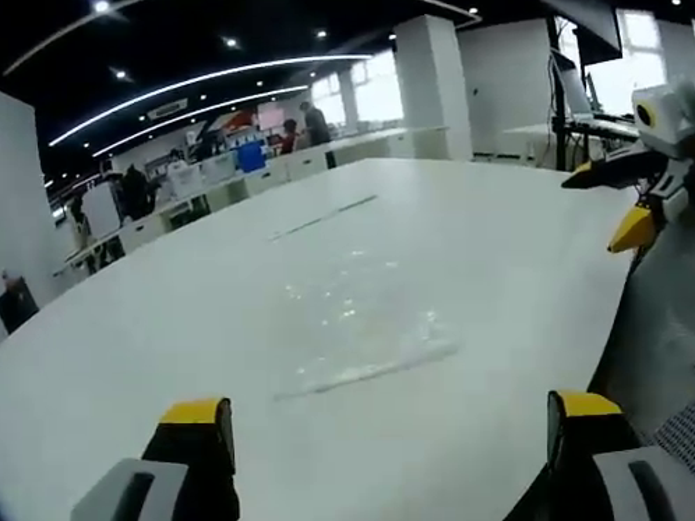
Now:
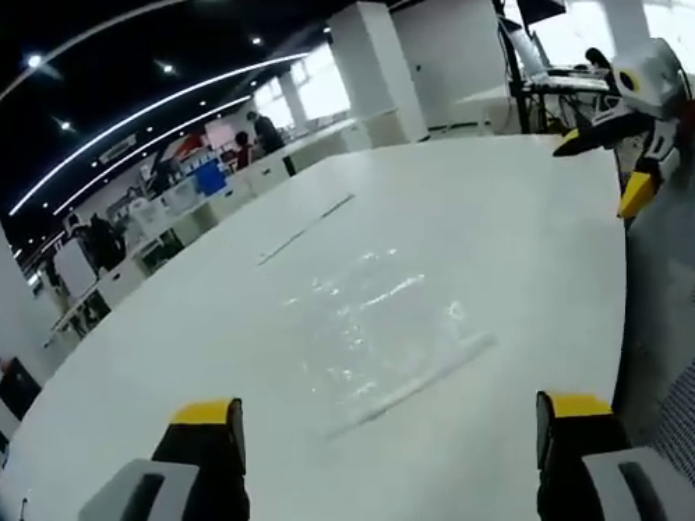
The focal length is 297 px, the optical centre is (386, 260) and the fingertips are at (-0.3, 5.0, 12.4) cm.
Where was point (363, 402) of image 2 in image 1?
[318, 377]
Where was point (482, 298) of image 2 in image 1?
[461, 309]
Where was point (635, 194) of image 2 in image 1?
[631, 228]
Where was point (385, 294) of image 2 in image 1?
[376, 290]
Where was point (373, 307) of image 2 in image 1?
[360, 300]
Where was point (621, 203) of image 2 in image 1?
[615, 236]
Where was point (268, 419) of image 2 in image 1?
[232, 377]
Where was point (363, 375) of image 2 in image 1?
[328, 354]
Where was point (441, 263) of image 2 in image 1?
[434, 273]
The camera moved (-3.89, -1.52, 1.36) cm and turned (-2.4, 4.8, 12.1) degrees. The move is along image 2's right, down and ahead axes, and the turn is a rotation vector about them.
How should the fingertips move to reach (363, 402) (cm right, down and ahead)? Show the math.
Match in image 1: (318, 377)
Lens distortion: small
Without the rotation = (318, 377) rotated by (2.4, -4.8, -12.1) degrees = (318, 379)
Shift in x = 318 - 363 = -45 px
Pixels from centre = 318 - 386 = -68 px
Depth = (focal length × move right - pixels from centre × move ahead) / shift = (297 × (-3.89) - (-68) × 1.36) / (-45) = (-1155.33 - (-92.48)) / (-45) = -1062.85 / (-45) = 23.6 cm
Right of the camera ≈ -2.1 cm
Down from the camera ≈ 12.3 cm
Offset = (right, down, depth) - fingertips = (-2.1, 12.3, 23.6) - (-0.3, 5.0, 12.4) = (-1.8, 7.3, 11.2) cm
Would closing now pinch that exact spot? no
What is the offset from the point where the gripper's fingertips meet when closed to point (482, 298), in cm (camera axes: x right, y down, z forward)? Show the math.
Match in image 1: (461, 309)
Lens distortion: small
Without the rotation = (461, 309) rotated by (2.4, -4.8, -12.1) degrees = (442, 282)
Shift in x = 442 - 482 = -40 px
Pixels from centre = 442 - 386 = 56 px
Depth = (focal length × move right - pixels from centre × move ahead) / shift = (297 × (-3.89) - 56 × 1.36) / (-40) = (-1155.33 - 76.16) / (-40) = -1231.49 / (-40) = 30.8 cm
Right of the camera ≈ 10.3 cm
Down from the camera ≈ 4.1 cm
Offset = (right, down, depth) - fingertips = (10.3, 4.1, 30.8) - (-0.3, 5.0, 12.4) = (10.6, -0.9, 18.4) cm
Would closing now pinch that exact spot? no
